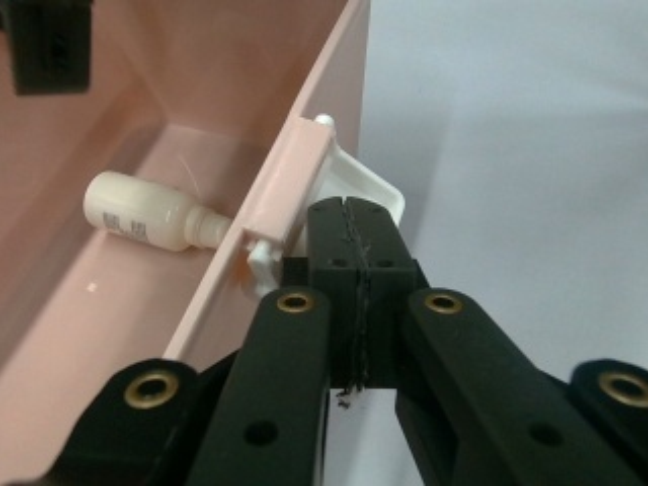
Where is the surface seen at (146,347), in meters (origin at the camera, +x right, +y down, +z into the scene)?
(-0.084, 0.049, 0.205)

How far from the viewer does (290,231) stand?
0.287ft

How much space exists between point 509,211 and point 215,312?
19.7 cm

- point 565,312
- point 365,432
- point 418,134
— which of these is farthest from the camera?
point 418,134

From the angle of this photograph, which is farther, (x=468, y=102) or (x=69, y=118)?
(x=468, y=102)

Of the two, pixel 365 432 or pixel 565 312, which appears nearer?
pixel 365 432

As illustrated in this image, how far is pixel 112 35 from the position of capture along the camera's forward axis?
0.226 m

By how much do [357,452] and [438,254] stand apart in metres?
0.103

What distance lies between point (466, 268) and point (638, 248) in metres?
0.090

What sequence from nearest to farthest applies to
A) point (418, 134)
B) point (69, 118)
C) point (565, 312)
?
point (565, 312) < point (69, 118) < point (418, 134)

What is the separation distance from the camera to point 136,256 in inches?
9.04

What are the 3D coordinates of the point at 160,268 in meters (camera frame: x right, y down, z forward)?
(-0.084, 0.013, 0.226)

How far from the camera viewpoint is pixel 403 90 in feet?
0.938

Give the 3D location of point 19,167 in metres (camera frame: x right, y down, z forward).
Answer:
(-0.148, -0.037, 0.209)

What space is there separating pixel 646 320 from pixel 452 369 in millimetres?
199

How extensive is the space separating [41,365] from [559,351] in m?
0.240

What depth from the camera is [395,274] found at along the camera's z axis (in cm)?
8.2

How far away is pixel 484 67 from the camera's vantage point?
0.967 ft

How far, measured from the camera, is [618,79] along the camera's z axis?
0.940ft

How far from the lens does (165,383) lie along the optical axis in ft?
0.201

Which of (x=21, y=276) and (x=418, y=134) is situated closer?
(x=21, y=276)

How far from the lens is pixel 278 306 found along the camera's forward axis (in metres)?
0.074

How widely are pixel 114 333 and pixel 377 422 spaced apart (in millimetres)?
130
